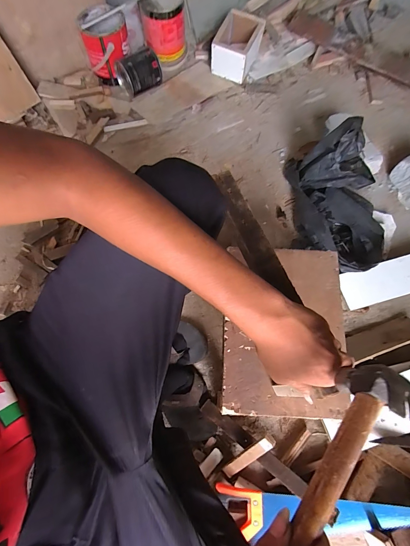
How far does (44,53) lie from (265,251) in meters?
1.130

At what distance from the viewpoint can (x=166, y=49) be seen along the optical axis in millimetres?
1077

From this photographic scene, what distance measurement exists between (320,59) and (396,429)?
122.6cm

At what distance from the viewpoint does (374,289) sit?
76.3cm

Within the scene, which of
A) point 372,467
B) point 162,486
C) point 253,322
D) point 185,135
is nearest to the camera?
point 253,322

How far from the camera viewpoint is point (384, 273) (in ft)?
2.549

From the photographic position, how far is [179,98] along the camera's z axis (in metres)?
1.033

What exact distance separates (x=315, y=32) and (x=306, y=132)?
45.5 centimetres

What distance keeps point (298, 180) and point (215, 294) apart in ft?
2.336

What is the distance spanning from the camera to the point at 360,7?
1.228 meters

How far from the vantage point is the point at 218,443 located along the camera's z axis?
64.7 cm

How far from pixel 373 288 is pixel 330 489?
67.4cm

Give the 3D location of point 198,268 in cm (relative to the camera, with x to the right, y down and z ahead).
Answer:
(-0.7, -0.2, 26.9)

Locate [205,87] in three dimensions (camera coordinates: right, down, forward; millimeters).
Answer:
(1, -647, 1051)

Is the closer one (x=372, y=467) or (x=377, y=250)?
(x=372, y=467)

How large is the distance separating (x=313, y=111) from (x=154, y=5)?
629 millimetres

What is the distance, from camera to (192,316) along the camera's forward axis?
2.467ft

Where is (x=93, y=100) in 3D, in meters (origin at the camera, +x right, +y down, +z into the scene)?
(-0.399, -0.603, 1.037)

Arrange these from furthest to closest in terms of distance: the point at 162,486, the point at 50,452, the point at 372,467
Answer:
the point at 372,467 > the point at 162,486 > the point at 50,452

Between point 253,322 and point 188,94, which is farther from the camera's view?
point 188,94

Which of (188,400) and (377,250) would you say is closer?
(188,400)

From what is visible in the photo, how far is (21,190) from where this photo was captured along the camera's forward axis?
22.3 centimetres

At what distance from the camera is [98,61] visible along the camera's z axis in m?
0.995
